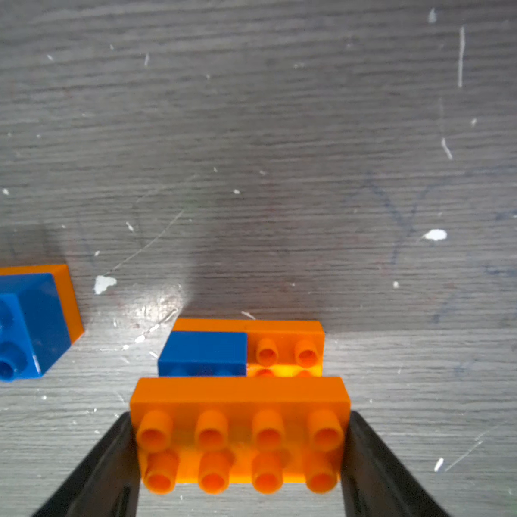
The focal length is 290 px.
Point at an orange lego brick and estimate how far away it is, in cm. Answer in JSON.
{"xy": [222, 431], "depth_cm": 7.8}
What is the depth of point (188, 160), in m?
0.106
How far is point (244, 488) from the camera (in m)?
0.153
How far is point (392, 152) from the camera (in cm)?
10.1
